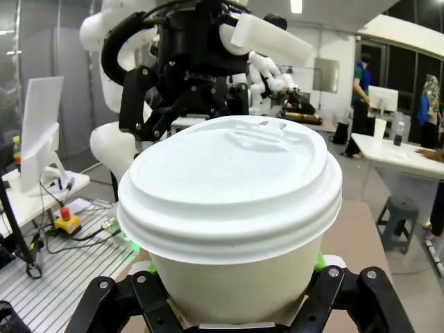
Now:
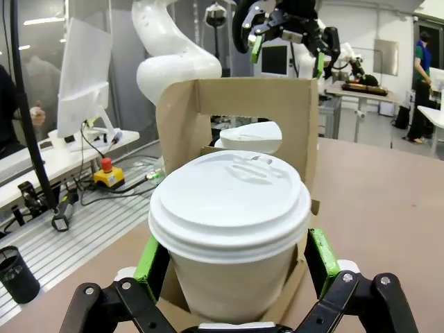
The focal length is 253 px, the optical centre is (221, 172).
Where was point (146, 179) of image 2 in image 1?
[102, 228]
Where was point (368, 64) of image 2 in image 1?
[308, 83]
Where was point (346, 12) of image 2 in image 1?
[289, 32]
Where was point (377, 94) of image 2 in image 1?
[312, 123]
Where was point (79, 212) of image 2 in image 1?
[47, 258]
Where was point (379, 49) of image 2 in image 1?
[319, 68]
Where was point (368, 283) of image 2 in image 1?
on the gripper
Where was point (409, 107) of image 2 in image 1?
[348, 123]
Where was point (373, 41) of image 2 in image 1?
[314, 60]
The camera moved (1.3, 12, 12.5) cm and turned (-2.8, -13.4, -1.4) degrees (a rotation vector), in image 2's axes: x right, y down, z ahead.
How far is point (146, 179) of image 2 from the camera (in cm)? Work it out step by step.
Match in image 1: (102, 228)
Lens distortion: too large to triangulate
Estimated depth: about 72.6 cm
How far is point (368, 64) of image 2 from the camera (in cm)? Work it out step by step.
Match in image 1: (308, 83)
Lens distortion: too large to triangulate
Estimated depth: about 480.0 cm
